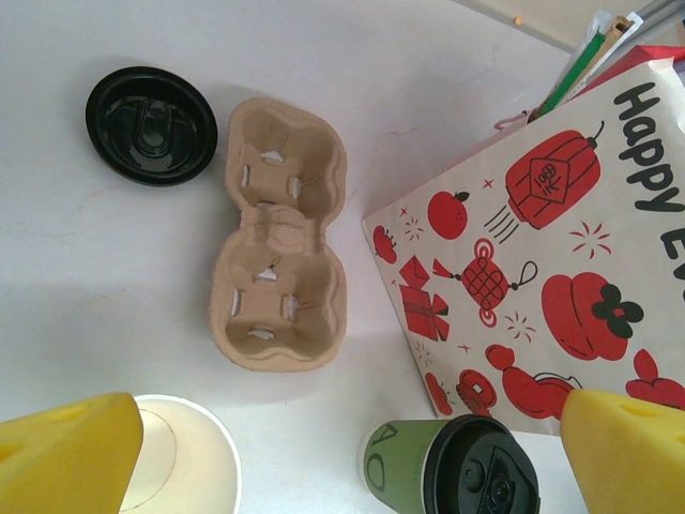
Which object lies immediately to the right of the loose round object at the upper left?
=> A brown moulded holder with two compartments lies immediately to its right.
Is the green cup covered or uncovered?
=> The green cup is covered with a lid.
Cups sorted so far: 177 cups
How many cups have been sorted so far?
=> A total of 177 cups have been sorted so far.
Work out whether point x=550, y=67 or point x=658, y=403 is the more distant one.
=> point x=550, y=67
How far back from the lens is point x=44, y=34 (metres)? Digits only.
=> 0.307
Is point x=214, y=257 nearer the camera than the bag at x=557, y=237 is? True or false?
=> false
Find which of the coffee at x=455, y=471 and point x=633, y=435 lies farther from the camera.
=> coffee at x=455, y=471
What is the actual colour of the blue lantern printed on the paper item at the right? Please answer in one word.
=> Red
